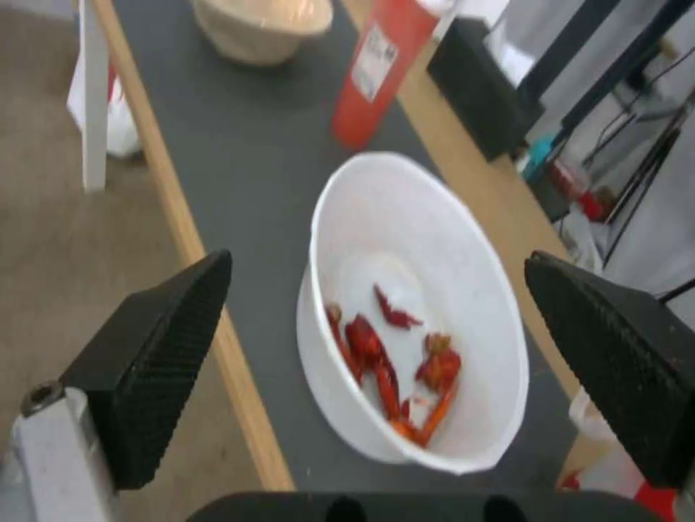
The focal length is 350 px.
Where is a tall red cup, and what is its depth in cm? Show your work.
Pixel: (399, 26)
Edges: (355, 50), (403, 77)
Span in the image = √((403 − 355)² + (77 − 50)²) = 55 px
Real span ≈ 6.3 cm
Distance = focal length × real span / span in the image = 350 × 6.3 / 55 = 40.1 cm
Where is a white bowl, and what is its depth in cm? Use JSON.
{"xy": [389, 227], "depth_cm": 40.9}
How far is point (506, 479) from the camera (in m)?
0.39
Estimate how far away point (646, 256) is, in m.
2.70
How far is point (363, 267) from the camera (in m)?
0.41
